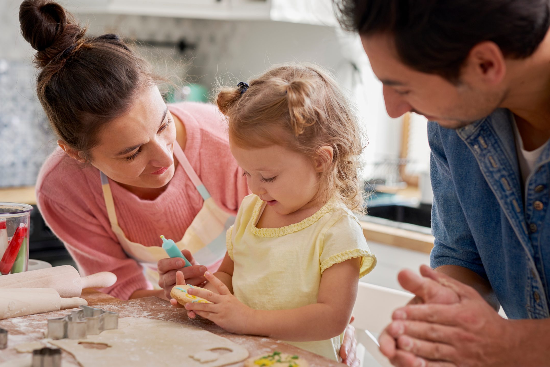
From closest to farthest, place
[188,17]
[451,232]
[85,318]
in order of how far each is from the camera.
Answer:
[85,318]
[451,232]
[188,17]

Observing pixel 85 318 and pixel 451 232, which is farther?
pixel 451 232

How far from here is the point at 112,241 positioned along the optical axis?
159cm

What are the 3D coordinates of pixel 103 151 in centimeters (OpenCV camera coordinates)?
(-39, -7, 134)

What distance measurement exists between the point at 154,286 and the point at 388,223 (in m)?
1.03

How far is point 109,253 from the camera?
5.16 ft

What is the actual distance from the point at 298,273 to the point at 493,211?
14.3 inches

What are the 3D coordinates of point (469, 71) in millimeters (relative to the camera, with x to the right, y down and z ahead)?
(267, -154, 815)

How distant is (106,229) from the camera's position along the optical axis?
1.57 metres

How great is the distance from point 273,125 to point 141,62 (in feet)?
1.57

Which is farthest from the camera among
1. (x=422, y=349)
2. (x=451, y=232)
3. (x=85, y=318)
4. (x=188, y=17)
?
(x=188, y=17)

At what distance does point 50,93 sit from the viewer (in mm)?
1341

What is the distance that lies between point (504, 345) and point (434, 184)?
410mm

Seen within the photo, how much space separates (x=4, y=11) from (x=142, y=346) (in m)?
2.81

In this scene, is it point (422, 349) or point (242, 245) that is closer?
point (422, 349)

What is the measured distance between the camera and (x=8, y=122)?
3.19m

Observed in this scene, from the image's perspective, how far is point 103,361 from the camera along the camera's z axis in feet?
2.71

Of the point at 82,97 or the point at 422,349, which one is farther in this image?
the point at 82,97

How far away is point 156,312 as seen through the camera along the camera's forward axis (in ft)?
3.50

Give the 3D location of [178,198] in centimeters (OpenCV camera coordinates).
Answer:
(-25, 4, 152)

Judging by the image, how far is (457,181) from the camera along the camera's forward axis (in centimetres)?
106

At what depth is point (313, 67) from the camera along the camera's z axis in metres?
1.21

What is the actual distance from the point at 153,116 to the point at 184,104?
39 cm
